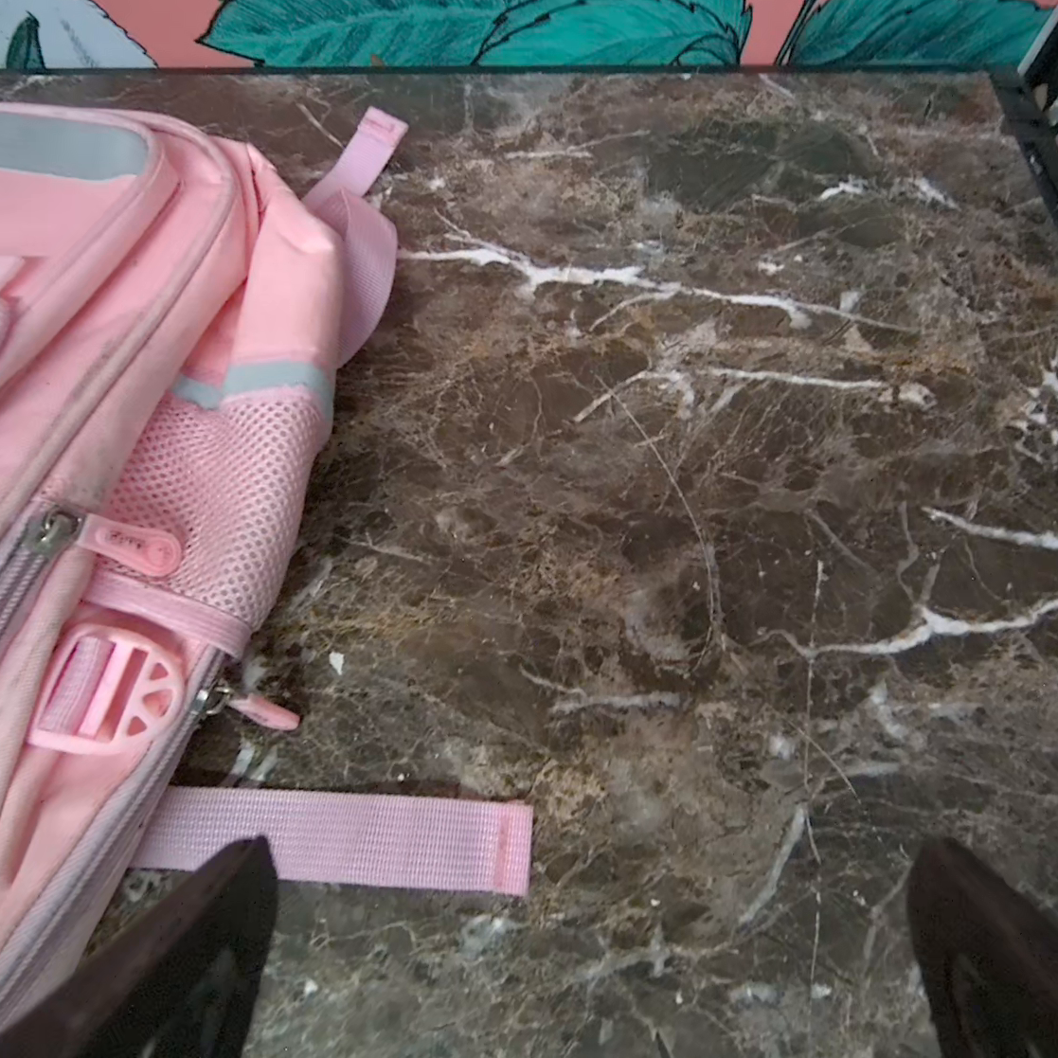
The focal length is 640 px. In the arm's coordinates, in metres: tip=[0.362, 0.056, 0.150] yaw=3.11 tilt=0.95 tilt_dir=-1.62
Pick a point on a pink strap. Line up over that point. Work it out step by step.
Pink strap: at (344, 838)
Where the gripper would land: (570, 871)
Offset right in the image ≈ -0.077 m
Offset up in the image ≈ 0.011 m
Image right, in the arm's axes = (cos(yaw), sin(yaw)) = (cos(3.11), sin(3.11)) = (-1.000, 0.032)
Image up, in the arm's axes = (-sin(yaw), cos(yaw)) = (-0.032, -1.000)
Move = offset right × image right + offset up × image up = -0.077 × (-1.000, 0.032) + 0.011 × (-0.032, -1.000) = (0.077, -0.013) m
Goal = tip + move = (0.362, 0.056) + (0.077, -0.013) = (0.439, 0.043) m
Length of the move = √(0.077² + (-0.013)²) = 0.078 m
Lined up before moving (within 0.02 m)? 0.078 ≥ 0.02, so no
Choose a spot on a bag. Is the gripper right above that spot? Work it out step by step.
Bag: at (28, 321)
Where the gripper would land: (570, 871)
Offset right in the image ≈ -0.172 m
Offset up in the image ≈ 0.145 m
Image right, in the arm's axes = (cos(yaw), sin(yaw)) = (cos(3.11), sin(3.11)) = (-1.000, 0.032)
Image up, in the arm's axes = (-sin(yaw), cos(yaw)) = (-0.032, -1.000)
Move = offset right × image right + offset up × image up = -0.172 × (-1.000, 0.032) + 0.145 × (-0.032, -1.000) = (0.167, -0.151) m
Goal = tip + move = (0.362, 0.056) + (0.167, -0.151) = (0.529, -0.095) m
Length of the move = √(0.167² + (-0.151)²) = 0.225 m
Lined up (within 0.02 m)? 0.225 ≥ 0.02, so no
